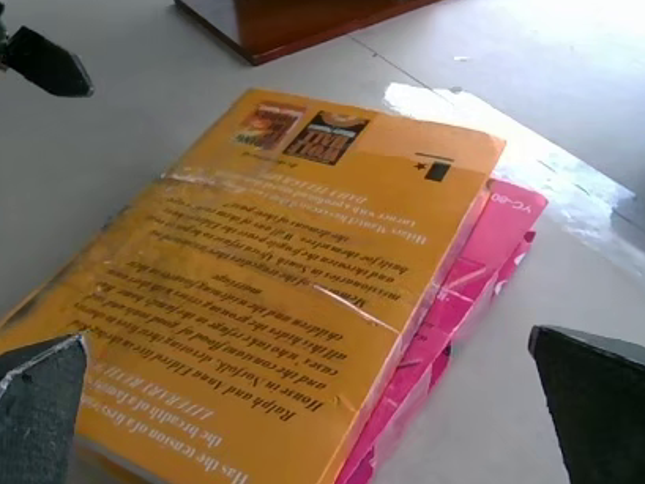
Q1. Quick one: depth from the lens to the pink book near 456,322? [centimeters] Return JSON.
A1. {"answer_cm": 27.2}

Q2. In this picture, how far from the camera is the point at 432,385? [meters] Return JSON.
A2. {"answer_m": 0.273}

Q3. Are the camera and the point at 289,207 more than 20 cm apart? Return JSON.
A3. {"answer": true}

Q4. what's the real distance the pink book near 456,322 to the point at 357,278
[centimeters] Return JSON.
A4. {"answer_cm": 4.8}

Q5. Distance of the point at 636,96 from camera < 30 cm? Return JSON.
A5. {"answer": false}

